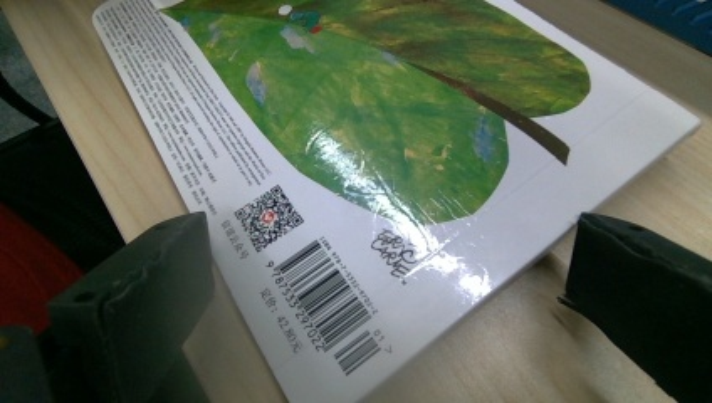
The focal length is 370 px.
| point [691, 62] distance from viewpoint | 0.126 m. |
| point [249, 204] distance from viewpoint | 0.097 m. |
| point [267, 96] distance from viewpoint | 0.114 m. |
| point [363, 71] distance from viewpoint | 0.109 m. |
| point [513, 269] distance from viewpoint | 0.079 m. |
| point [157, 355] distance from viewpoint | 0.063 m. |
